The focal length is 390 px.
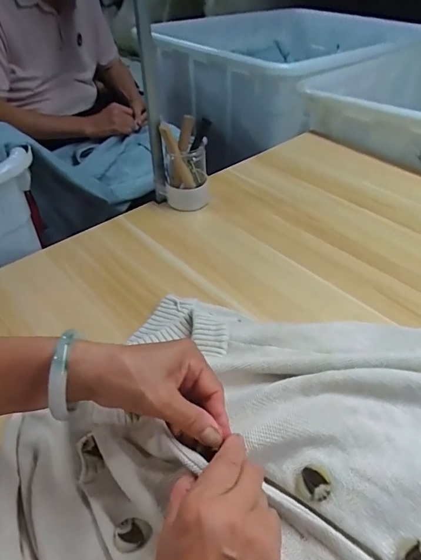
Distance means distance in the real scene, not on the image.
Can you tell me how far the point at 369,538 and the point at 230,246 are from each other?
1.477 feet

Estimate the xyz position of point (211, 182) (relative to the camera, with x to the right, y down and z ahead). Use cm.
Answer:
(0.3, -21.0, 83.9)

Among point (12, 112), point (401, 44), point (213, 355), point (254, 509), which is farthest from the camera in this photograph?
point (401, 44)

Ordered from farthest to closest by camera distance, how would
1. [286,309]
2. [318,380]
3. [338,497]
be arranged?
[286,309] > [318,380] > [338,497]

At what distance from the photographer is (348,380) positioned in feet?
1.187

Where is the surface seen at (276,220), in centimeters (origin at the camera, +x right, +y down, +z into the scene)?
(11.4, -10.3, 67.6)

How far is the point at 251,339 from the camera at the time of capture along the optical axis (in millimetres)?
455

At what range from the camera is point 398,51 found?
3.973ft

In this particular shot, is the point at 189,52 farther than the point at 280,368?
Yes

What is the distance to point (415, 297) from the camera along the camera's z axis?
0.609 meters

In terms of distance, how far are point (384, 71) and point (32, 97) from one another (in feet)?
3.461

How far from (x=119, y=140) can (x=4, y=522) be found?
981 mm

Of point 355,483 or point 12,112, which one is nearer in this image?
point 355,483

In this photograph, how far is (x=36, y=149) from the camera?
0.754 meters

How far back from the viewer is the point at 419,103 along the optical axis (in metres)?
1.382

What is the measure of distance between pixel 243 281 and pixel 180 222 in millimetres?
189

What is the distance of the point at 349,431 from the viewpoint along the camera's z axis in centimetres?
33.3

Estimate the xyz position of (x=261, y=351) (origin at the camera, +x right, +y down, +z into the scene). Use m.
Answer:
(0.058, 0.082, 0.449)

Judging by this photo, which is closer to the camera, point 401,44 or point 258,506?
point 258,506

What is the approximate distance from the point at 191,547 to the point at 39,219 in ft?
3.415

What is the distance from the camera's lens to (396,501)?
30.3 centimetres

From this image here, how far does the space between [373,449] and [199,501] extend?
0.163 metres

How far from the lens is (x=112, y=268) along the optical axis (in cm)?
62.9
